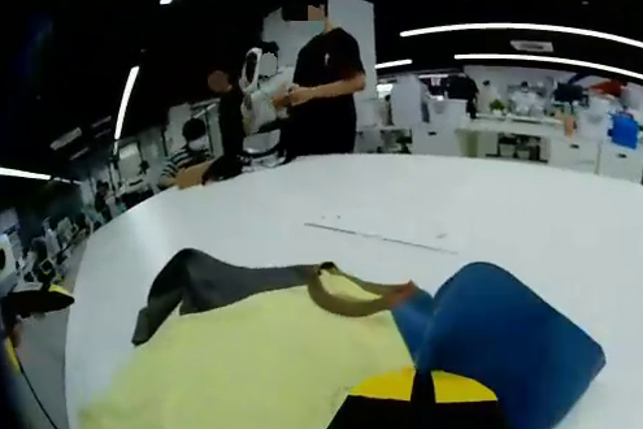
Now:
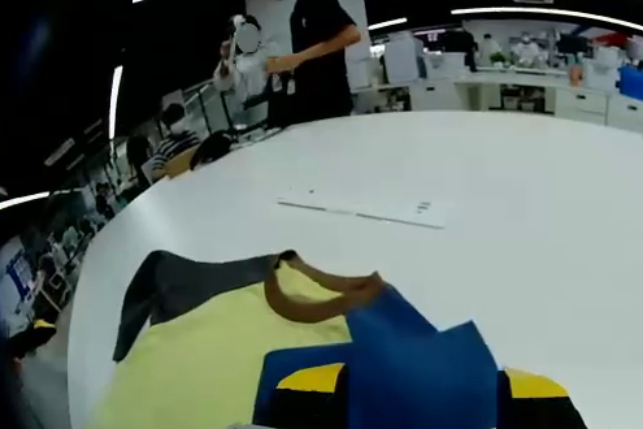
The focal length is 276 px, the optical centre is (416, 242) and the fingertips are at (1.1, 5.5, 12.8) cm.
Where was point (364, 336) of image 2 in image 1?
[409, 328]
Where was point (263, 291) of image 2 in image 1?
[306, 292]
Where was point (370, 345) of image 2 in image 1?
[416, 335]
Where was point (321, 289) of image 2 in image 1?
[363, 291]
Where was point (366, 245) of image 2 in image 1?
[396, 262]
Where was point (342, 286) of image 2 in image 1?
[380, 290]
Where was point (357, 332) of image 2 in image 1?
[403, 325]
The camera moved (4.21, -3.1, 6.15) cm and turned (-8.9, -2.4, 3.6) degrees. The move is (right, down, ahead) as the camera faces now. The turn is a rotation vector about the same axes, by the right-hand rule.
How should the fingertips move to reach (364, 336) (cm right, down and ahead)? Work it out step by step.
Match in image 1: (409, 328)
Lens distortion: small
Without the rotation = (409, 328) rotated by (8.9, 2.4, -3.6) degrees = (425, 283)
Disparity in x = 425 - 364 = 61 px
Pixels from centre = 425 - 416 = 9 px
Depth = (focal length * move right - pixels from centre * move ahead) / disparity = (276 * 4.21 - 9 * 6.15) / 61 = (1161.96 - 55.35) / 61 = 1106.61 / 61 = 18.1 cm
Right of the camera: about -3.6 cm
Down from the camera: about 6.5 cm
From the fingertips = (right, down, depth) - fingertips = (-3.6, 6.5, 18.1) - (1.1, 5.5, 12.8) = (-4.7, 1.0, 5.3) cm
Between the fingers? no
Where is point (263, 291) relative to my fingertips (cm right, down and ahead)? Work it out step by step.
Match in image 1: (306, 292)
Lens distortion: too large to triangulate
Estimated depth: about 24.0 cm
Right of the camera: about -15.2 cm
Down from the camera: about 4.9 cm
From the fingertips = (right, down, depth) - fingertips = (-15.2, 4.9, 24.0) - (1.1, 5.5, 12.8) = (-16.3, -0.6, 11.2) cm
Between the fingers? no
